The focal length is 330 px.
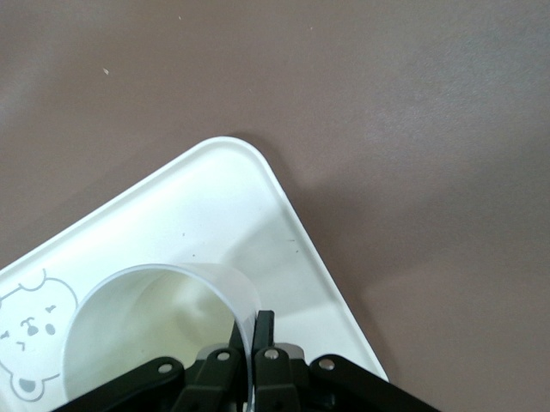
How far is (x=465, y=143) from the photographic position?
20.2 centimetres

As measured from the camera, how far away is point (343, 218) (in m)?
0.219

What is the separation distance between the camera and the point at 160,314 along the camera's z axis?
194mm

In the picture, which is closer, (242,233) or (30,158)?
(242,233)

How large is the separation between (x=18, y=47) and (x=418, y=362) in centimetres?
36.2

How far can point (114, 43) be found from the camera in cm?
23.0

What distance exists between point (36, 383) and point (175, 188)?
20.8 cm

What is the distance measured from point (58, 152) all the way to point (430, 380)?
12.28 inches

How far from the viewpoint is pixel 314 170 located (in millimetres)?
219

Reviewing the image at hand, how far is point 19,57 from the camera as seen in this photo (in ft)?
0.798

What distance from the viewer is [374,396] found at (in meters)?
0.093

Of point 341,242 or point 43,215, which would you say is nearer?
point 341,242

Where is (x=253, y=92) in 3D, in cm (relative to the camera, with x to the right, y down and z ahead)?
(-1.5, -7.6, 21.9)

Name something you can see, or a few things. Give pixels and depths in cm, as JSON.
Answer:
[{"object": "tray", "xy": [216, 197], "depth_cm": 22.9}]

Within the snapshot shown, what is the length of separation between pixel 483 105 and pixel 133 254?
0.254 m

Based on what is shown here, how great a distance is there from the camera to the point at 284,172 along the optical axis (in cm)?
22.2

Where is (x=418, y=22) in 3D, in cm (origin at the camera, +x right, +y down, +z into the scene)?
(8.5, -11.1, 19.8)

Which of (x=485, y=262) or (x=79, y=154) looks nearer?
(x=485, y=262)
